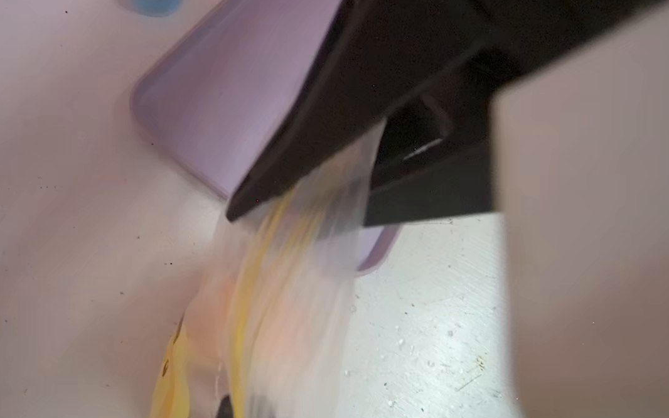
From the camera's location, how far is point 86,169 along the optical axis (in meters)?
0.27

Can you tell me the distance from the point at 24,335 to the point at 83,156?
119 mm

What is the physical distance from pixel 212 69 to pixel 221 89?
0.067ft

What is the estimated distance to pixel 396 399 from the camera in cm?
28.0

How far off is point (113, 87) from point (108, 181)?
8.1cm

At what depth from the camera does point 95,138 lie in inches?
11.04

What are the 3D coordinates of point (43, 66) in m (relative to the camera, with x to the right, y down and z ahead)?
(-0.232, -0.106, 0.290)

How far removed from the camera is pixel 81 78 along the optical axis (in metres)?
0.30

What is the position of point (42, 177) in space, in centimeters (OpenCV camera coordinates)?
(-20.3, -2.0, 25.7)

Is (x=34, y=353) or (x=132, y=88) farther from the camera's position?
(x=132, y=88)

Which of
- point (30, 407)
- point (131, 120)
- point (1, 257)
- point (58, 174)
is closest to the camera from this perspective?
point (30, 407)

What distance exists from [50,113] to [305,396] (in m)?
0.30

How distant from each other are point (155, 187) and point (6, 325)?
12.2cm

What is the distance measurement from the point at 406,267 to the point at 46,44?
328 millimetres

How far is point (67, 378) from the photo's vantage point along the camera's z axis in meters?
0.22

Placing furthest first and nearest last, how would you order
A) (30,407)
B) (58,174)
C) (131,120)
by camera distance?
1. (131,120)
2. (58,174)
3. (30,407)

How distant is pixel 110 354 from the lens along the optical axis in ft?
0.76

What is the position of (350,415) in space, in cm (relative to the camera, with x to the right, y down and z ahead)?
(0.6, 11.5, 26.6)

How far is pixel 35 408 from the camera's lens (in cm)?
20.8

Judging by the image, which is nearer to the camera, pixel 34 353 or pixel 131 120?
pixel 34 353

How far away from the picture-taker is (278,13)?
15.11 inches

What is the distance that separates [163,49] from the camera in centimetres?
33.1
